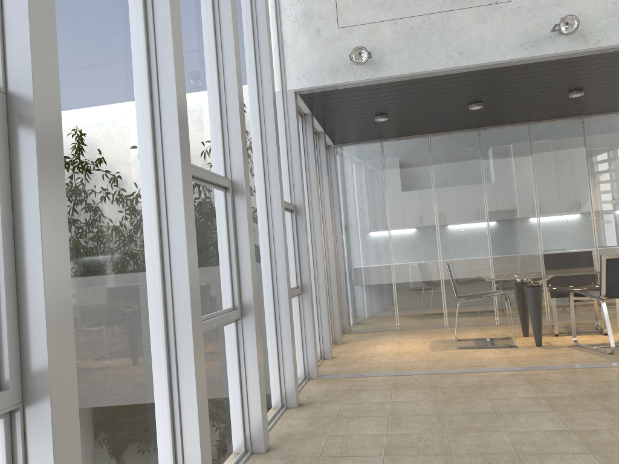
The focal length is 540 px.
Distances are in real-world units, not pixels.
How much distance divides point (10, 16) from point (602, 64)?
516cm

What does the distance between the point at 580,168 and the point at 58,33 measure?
6966 mm

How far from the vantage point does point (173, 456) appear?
7.29ft

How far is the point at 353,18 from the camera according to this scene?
16.3 feet

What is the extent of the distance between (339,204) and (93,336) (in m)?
6.18

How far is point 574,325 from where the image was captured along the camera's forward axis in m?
5.53

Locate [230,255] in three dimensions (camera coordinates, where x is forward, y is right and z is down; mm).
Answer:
(3149, -467, 137)

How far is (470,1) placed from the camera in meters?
4.77

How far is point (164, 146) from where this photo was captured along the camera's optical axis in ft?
7.57

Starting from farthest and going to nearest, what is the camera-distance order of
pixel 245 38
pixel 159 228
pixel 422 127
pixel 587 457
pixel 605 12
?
pixel 422 127 → pixel 605 12 → pixel 245 38 → pixel 587 457 → pixel 159 228

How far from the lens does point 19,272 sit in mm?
1383

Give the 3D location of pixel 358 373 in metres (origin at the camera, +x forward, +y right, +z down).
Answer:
(4.95, 0.45, 1.31)

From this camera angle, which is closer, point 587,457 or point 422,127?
point 587,457

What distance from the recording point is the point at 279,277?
4.07 meters

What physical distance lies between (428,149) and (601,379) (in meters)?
4.14

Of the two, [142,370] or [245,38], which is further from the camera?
[245,38]

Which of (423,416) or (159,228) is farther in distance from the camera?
(423,416)

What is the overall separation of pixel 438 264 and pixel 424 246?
31 cm

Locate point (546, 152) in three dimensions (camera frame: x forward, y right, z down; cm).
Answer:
(723, 320, -107)

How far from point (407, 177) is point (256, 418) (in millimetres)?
5076

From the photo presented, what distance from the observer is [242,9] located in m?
3.91

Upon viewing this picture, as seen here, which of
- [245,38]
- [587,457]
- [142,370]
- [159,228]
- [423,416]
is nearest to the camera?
[142,370]

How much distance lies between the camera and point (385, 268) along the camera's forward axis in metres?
7.54
